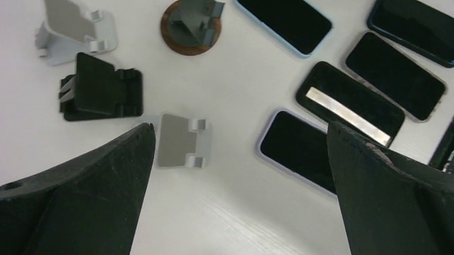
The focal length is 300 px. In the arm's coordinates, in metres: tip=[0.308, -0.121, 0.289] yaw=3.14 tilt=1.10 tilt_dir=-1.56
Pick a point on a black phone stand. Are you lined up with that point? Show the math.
Black phone stand: at (101, 91)
Where the gripper would land if lowered straight down: (249, 147)
Error right in the image ≈ -0.184 m
Error up in the image ≈ 0.069 m
Image right, in the arm's axes = (cos(yaw), sin(yaw)) = (cos(3.14), sin(3.14)) = (-1.000, 0.002)
Image up, in the arm's axes = (-sin(yaw), cos(yaw)) = (-0.002, -1.000)
Move = error right * image right + error up * image up = -0.184 * (-1.000, 0.002) + 0.069 * (-0.002, -1.000) = (0.184, -0.069) m
Goal = tip + move = (0.308, -0.121) + (0.184, -0.069) = (0.492, -0.190) m
Length of the move = sqrt(0.184^2 + (-0.069)^2) = 0.197 m
Lined up (within 0.02 m)? 0.197 >= 0.02, so no
